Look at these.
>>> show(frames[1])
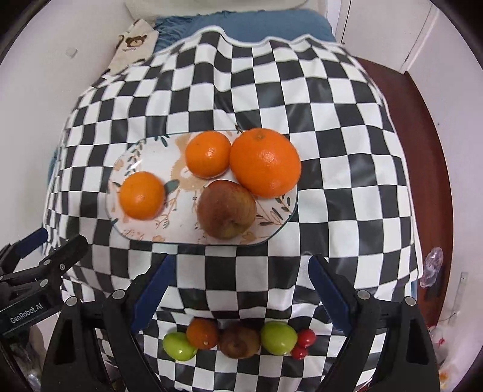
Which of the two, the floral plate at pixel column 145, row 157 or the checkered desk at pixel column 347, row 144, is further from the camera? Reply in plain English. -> Of the two, the floral plate at pixel column 145, row 157 and the checkered desk at pixel column 347, row 144, the farther is the floral plate.
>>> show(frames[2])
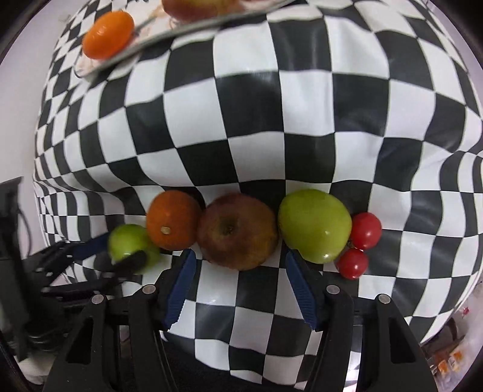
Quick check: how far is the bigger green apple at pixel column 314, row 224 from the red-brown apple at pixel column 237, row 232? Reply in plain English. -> In the real scene, the bigger green apple at pixel column 314, row 224 and the red-brown apple at pixel column 237, row 232 are separated by 2.1 in, point to point.
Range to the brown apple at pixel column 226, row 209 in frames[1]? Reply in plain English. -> The distance from the camera to the brown apple at pixel column 226, row 209 in frames[1] comes out to 7.5 in.
